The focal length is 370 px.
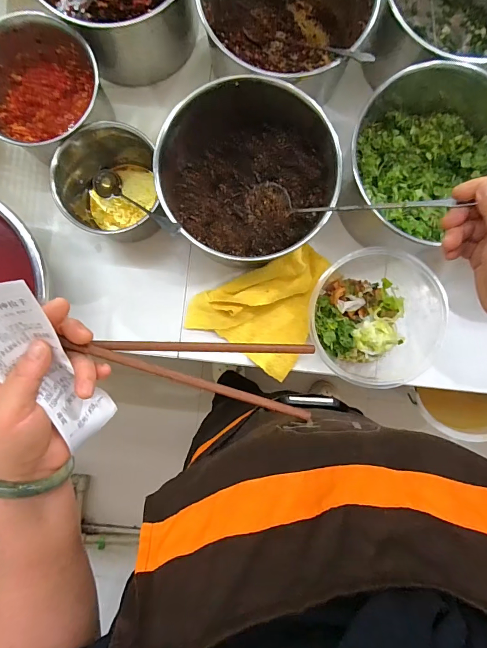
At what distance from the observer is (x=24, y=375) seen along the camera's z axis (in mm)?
251

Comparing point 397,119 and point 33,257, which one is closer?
point 33,257

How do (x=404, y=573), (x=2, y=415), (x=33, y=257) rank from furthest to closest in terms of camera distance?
(x=33, y=257), (x=2, y=415), (x=404, y=573)

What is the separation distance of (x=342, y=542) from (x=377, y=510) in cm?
2.8

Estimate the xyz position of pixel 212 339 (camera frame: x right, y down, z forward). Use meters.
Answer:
(-0.046, 0.023, 0.547)

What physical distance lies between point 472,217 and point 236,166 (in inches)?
12.87

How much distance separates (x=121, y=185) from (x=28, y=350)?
363 millimetres

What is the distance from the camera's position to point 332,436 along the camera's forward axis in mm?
281

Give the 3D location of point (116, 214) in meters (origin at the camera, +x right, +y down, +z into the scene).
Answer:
(-0.189, -0.164, 0.547)

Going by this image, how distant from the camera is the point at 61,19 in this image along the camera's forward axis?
440 millimetres

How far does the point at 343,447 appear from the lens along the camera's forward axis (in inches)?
10.58

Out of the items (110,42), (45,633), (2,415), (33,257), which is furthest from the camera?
(110,42)

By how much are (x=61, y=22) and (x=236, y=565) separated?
0.592 meters

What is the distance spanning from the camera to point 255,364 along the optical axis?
538mm

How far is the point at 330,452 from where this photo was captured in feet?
0.877

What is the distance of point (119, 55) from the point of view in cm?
50.7

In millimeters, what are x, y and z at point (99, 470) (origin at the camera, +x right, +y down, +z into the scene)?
(-500, 510, 1271)

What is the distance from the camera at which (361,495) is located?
213mm

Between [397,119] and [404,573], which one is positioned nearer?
[404,573]

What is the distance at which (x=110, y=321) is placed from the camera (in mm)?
546

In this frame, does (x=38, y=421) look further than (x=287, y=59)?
No

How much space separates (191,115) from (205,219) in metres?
0.144

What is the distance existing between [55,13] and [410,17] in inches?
20.15
